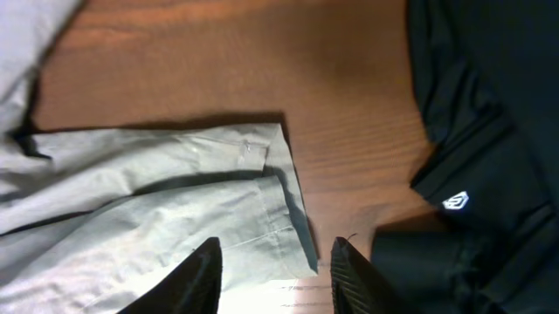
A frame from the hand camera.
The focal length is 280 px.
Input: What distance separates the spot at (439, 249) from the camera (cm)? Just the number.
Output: 22.2
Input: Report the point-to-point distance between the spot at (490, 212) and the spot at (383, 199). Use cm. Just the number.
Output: 7.6
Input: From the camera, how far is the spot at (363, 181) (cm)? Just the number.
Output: 24.8
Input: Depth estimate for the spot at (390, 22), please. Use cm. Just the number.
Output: 23.4
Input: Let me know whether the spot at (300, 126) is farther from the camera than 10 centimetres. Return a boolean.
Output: true
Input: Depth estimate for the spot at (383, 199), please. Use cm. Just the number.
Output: 24.8
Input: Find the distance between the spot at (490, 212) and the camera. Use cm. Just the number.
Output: 20.9
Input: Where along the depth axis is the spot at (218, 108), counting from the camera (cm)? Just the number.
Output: 25.1
